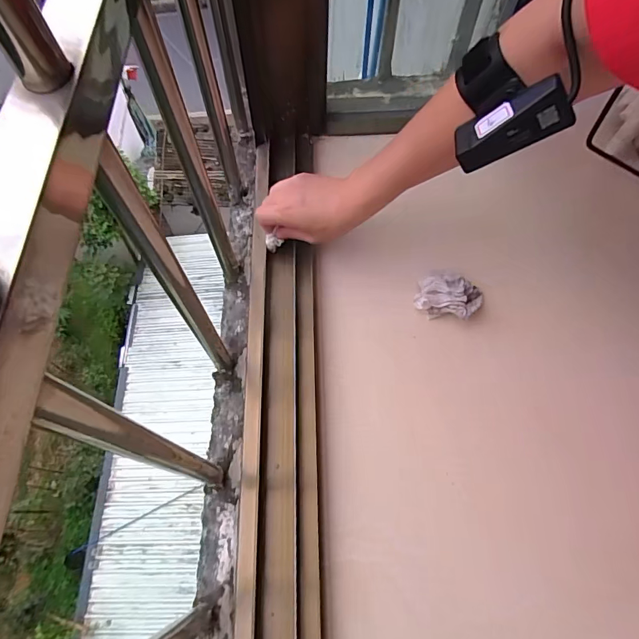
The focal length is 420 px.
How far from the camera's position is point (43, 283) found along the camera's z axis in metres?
0.140

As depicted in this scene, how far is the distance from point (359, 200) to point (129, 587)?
0.462 meters

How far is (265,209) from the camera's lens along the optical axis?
0.437m

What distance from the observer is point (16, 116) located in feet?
0.501

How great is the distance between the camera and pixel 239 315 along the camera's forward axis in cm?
48.4

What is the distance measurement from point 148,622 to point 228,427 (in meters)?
0.212

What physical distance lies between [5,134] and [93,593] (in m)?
0.460

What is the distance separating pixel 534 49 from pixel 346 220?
193 mm

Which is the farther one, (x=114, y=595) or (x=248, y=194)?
(x=248, y=194)

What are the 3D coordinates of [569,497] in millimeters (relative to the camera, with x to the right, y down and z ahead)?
(265, 188, 449)

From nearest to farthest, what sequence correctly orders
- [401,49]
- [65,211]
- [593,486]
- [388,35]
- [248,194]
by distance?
[65,211] → [593,486] → [248,194] → [388,35] → [401,49]

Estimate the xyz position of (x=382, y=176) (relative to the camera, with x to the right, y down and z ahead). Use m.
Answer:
(0.055, -0.124, 0.369)

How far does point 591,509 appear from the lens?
0.436 m

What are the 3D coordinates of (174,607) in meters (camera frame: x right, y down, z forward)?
(-0.153, 0.303, 0.446)

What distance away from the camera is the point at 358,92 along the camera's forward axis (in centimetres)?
62.1

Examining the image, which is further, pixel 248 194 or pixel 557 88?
pixel 248 194

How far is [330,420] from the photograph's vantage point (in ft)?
1.702

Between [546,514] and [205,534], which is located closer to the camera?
[205,534]

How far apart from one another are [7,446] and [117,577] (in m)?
0.423

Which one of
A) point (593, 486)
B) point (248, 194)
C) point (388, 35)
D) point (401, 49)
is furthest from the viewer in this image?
point (401, 49)

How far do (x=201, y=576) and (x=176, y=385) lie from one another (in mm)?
415

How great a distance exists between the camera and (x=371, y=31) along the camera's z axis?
134.6 cm

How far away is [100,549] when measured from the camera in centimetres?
45.8
